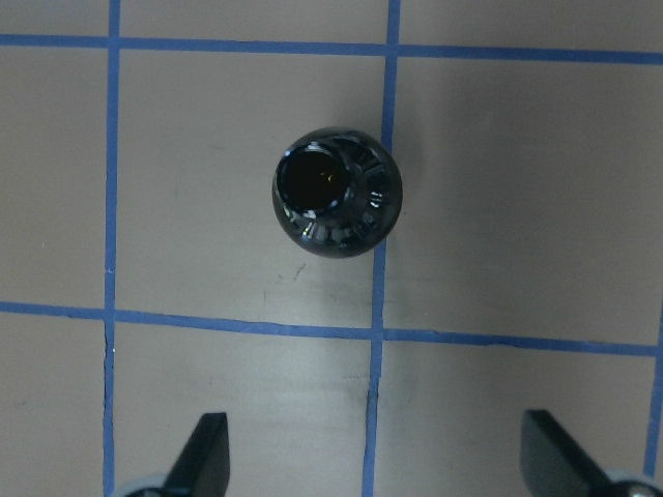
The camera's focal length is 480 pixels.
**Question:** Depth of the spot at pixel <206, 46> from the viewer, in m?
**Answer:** ~0.412 m

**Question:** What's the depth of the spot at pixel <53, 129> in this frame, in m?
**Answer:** ~0.427 m

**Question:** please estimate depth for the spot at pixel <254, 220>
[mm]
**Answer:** ~421 mm

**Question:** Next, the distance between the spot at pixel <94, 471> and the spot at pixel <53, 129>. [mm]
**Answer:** ~319 mm

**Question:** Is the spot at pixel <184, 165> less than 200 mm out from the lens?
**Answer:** No

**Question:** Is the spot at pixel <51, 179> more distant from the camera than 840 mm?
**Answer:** No

